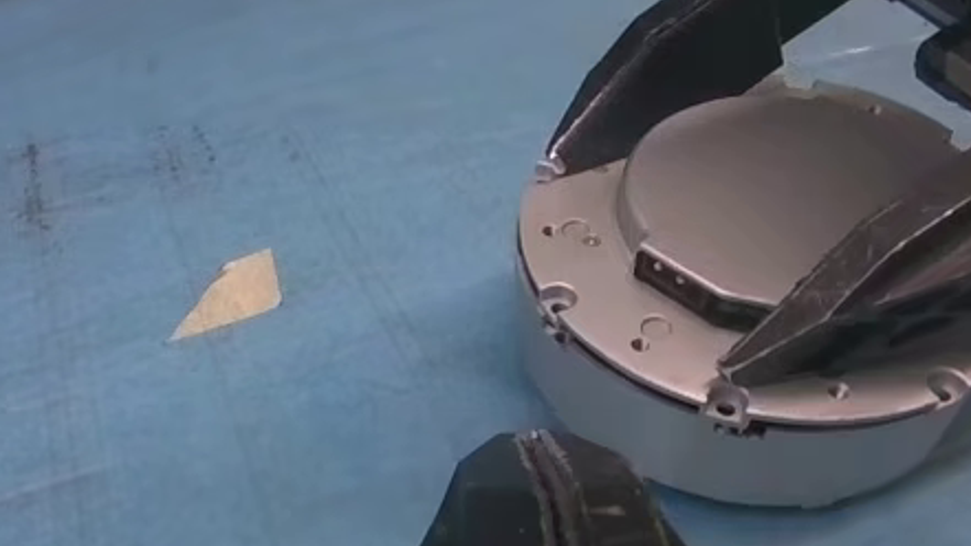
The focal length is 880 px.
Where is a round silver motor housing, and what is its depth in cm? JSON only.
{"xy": [655, 254], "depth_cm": 15.5}
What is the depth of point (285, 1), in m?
0.345
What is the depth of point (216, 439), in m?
0.183
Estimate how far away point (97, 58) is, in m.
0.329
